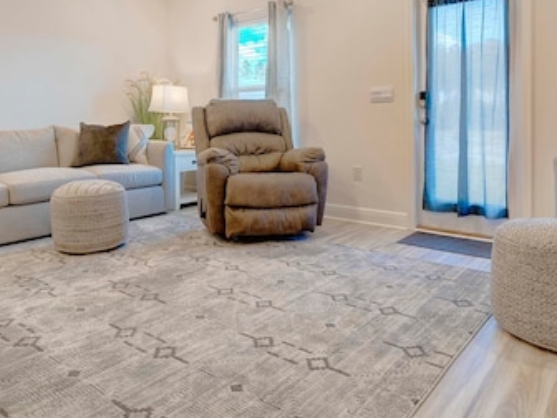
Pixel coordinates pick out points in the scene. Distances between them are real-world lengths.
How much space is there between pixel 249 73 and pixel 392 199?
6.74 feet

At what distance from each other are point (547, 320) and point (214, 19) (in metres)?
4.23

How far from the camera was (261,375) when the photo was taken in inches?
63.3

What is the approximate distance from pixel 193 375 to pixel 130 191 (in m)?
2.62

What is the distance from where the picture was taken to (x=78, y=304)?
218cm

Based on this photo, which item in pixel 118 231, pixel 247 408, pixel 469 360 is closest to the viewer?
pixel 247 408

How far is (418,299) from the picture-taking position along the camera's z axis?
7.50 ft

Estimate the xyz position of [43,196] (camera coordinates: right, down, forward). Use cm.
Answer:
(-183, -11, 334)

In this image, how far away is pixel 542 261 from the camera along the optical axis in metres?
1.76

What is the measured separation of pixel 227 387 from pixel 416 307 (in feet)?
3.48

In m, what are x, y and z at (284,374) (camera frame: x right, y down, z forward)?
(0.02, 0.57, 1.62)

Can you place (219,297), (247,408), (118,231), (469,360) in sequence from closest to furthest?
(247,408) < (469,360) < (219,297) < (118,231)

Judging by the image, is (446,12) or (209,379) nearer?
(209,379)

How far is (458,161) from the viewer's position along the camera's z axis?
3484mm

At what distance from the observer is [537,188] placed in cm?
313

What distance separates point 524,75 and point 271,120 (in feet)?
6.50

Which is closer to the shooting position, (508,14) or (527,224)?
(527,224)

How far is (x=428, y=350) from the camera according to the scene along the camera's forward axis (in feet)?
5.88

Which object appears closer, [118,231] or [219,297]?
[219,297]

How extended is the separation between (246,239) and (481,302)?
166cm

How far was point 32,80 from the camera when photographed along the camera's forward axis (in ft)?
13.4

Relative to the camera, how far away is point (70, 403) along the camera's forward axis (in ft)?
4.72

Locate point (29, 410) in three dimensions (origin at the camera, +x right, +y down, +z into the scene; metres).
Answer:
(-0.78, 0.61, 1.41)
